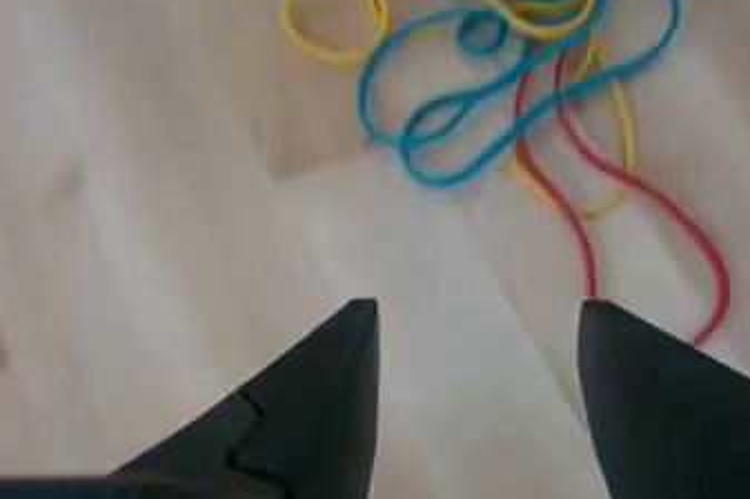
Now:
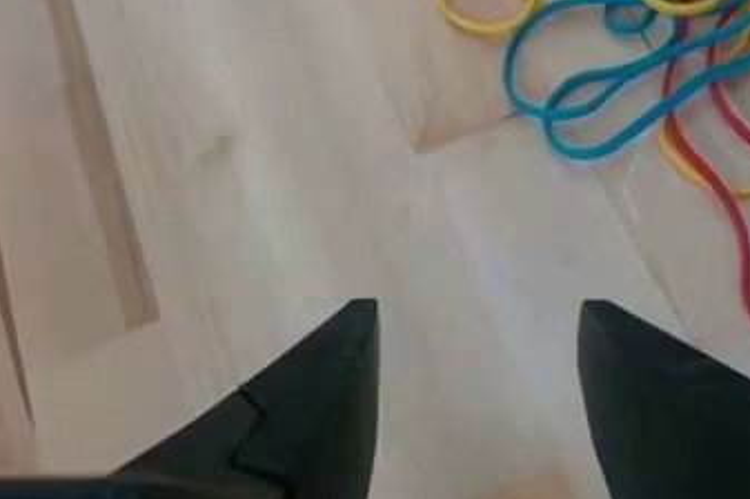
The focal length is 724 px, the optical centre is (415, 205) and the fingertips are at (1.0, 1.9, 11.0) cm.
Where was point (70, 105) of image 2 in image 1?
out of view
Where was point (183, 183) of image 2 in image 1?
[30, 221]
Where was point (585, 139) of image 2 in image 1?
[443, 165]
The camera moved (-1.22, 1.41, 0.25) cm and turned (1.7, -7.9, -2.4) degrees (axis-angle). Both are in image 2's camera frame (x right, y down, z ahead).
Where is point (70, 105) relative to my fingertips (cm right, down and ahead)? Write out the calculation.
Match in image 1: out of view, so can't triangulate
Depth by eye ≈ 24.1 cm
Right of the camera = (x - centre x) × depth / focal length = (70 - 415) × 24.1 / 724 = -11.5 cm
Down from the camera = (y - centre y) × depth / focal length = (105 - 205) × 24.1 / 724 = -3.3 cm
From the fingertips = (right, down, depth) - fingertips = (-11.5, -3.3, 24.1) - (1.0, 1.9, 11.0) = (-12.5, -5.2, 13.1) cm
Between the fingers? no
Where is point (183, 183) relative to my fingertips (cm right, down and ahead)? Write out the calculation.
Match in image 1: (30, 221)
Lens distortion: small
Corrected for the turn = (30, 221) rotated by (-1.7, 7.9, 2.4) degrees = (149, 228)
Shift in y = 228 - 183 = 45 px
Pixels from centre = 228 - 205 = 23 px
Depth = (focal length × move down - pixels from centre × move ahead) / shift = (724 × 1.41 - 23 × 0.25) / 45 = (1020.84 - 5.75) / 45 = 1015.09 / 45 = 22.6 cm
Right of the camera = (x - centre x) × depth / focal length = (183 - 415) × 22.6 / 724 = -7.2 cm
Down from the camera = (y - centre y) × depth / focal length = (183 - 205) × 22.6 / 724 = -0.7 cm
From the fingertips = (right, down, depth) - fingertips = (-7.2, -0.7, 22.6) - (1.0, 1.9, 11.0) = (-8.2, -2.6, 11.6) cm
Between the fingers? no
